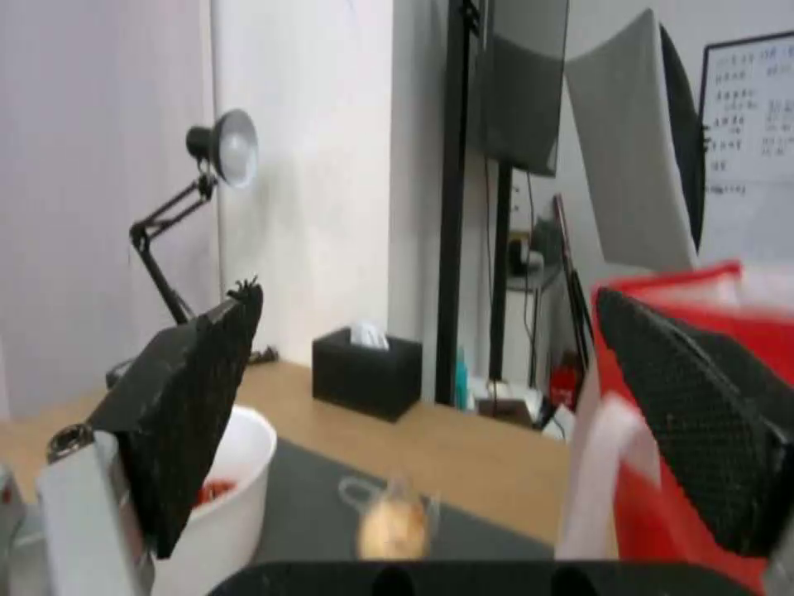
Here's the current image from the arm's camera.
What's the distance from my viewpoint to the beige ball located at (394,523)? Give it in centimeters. 44.1cm
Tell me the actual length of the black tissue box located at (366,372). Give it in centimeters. 23.5cm
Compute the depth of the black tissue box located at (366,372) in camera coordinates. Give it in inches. 31.0in
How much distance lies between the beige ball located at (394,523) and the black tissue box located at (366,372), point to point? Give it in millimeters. 360mm
